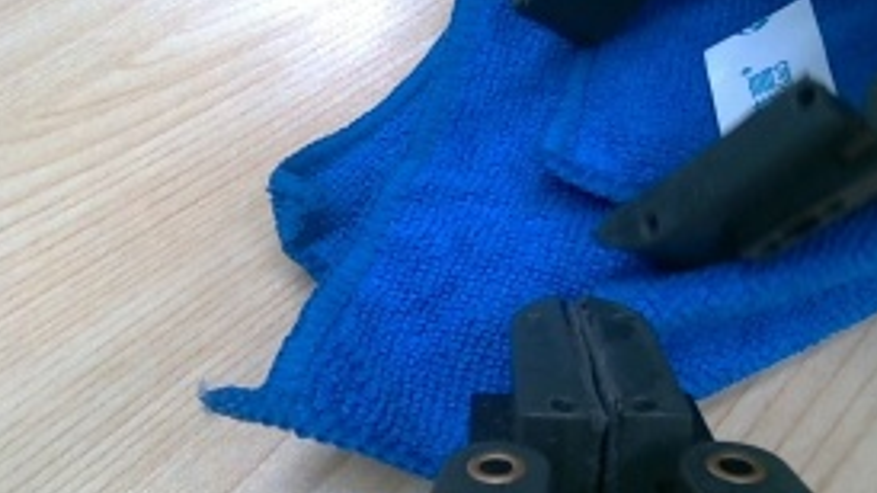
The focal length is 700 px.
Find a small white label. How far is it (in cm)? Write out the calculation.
Pixel: (769, 56)
Edges: (710, 85), (821, 43)
Apparent size = √((821 − 710)² + (85 − 43)²) = 119 px
Physical size ≈ 2.1 cm
Distance from the camera = focal length × physical size ÷ apparent size = 700 × 2.1 ÷ 119 = 12.4 cm
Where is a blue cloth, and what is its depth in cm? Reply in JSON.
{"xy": [440, 209], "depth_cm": 12.6}
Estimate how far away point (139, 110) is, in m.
0.161
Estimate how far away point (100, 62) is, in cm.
16.8
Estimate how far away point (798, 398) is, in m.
0.128
